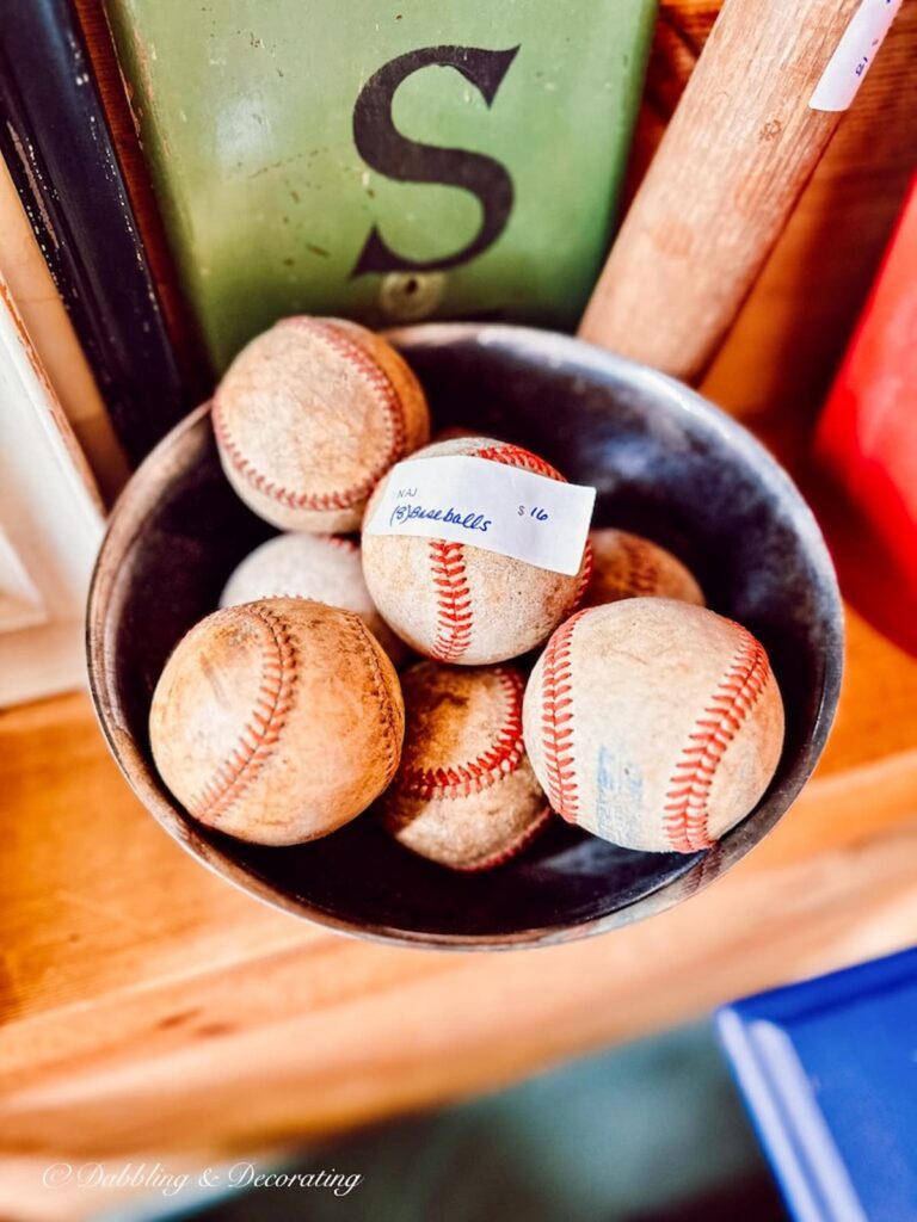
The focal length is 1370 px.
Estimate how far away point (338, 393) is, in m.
0.438
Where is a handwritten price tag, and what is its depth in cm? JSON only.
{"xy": [488, 508], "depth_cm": 40.8}
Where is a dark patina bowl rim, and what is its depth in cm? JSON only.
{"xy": [539, 933], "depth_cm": 39.5}
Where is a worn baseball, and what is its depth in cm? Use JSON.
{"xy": [653, 722], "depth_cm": 38.4}
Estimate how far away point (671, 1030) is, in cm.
60.9
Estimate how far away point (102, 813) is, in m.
0.509
